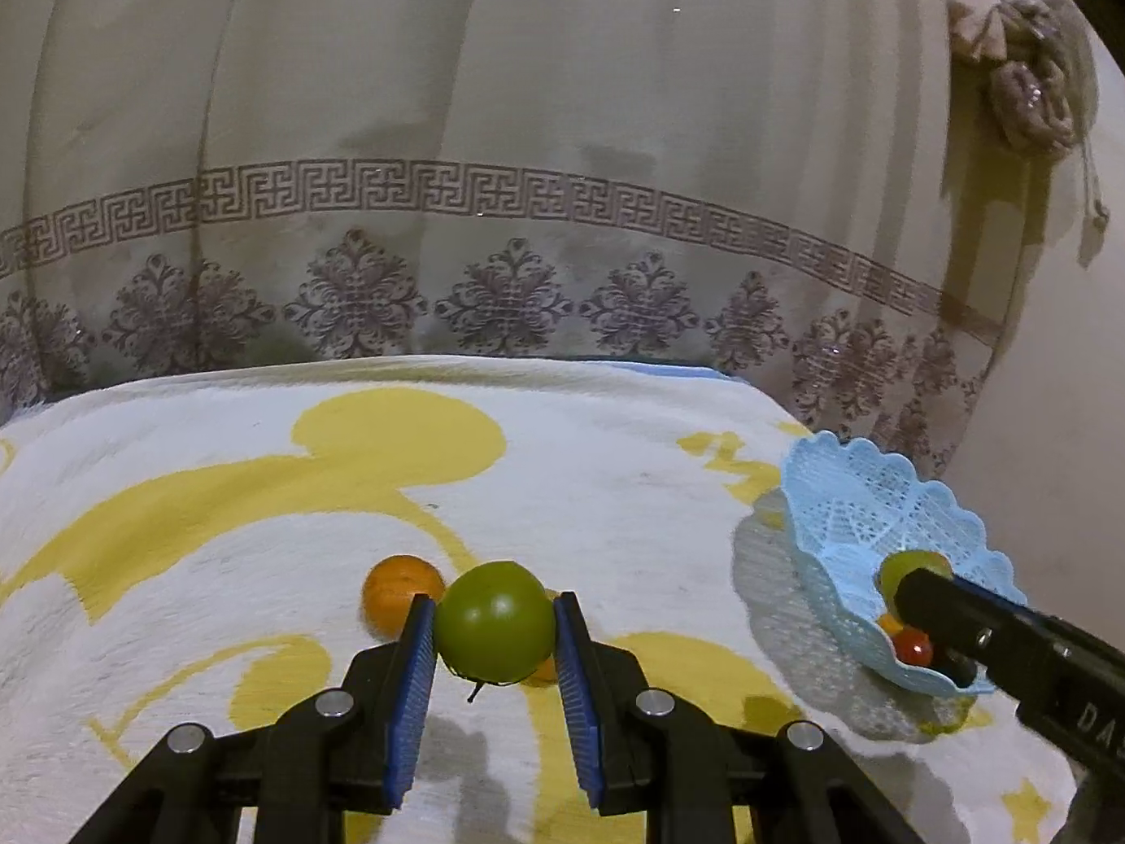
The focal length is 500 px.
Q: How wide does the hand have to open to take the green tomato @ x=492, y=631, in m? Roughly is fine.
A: 0.03
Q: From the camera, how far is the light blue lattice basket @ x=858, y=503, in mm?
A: 299
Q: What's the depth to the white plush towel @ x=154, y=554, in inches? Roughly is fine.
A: 9
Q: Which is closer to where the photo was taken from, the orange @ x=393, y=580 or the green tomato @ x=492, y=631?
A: green tomato
